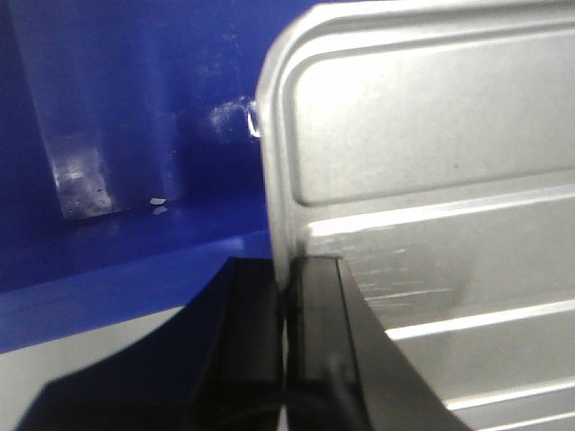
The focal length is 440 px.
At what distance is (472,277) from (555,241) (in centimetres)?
2.6

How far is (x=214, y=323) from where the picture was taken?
79mm

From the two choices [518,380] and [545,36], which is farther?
[518,380]

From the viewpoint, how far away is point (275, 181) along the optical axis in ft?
0.36

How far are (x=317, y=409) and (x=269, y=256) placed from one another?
84 millimetres

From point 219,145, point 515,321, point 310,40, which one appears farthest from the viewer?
point 219,145

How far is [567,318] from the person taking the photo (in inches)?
5.55

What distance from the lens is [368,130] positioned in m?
0.11

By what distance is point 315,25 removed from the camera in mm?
103

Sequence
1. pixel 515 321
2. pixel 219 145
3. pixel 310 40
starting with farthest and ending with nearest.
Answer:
1. pixel 219 145
2. pixel 515 321
3. pixel 310 40

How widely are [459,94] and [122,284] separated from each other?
0.12 metres

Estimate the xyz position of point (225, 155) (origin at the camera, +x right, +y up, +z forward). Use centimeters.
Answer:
(-3.7, 2.9, 31.8)

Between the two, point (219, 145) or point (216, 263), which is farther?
point (219, 145)

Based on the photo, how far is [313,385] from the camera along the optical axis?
6.9cm

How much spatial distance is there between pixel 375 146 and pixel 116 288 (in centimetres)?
9.7

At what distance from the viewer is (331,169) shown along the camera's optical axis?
11.5 cm

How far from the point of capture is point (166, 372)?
0.06 m

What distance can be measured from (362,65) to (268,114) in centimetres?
2.7

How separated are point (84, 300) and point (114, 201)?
18.1 cm

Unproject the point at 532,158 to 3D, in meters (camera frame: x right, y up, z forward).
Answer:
(0.070, 0.010, 0.123)

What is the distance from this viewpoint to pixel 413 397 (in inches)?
2.43

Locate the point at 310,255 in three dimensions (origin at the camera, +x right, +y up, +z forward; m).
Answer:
(0.009, -0.016, 0.116)

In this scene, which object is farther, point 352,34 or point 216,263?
point 216,263
